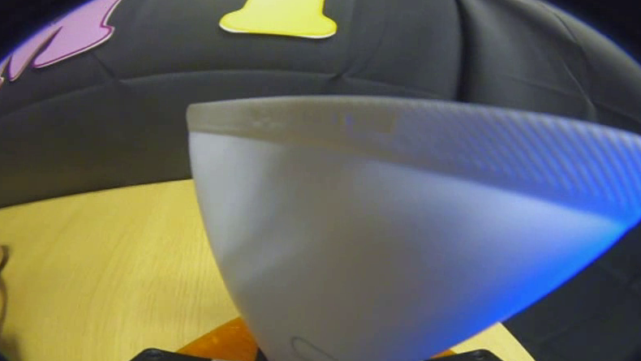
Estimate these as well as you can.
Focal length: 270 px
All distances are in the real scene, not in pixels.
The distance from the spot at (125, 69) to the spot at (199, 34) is 11 cm.
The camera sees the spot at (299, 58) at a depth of 35 cm.
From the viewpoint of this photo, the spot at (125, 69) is 24 cm away.
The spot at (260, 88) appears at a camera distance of 35 cm.
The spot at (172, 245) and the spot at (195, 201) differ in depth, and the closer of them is the spot at (172, 245).
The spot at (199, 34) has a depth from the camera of 27 cm.
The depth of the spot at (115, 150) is 30 cm.
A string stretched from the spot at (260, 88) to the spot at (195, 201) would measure 21 cm.
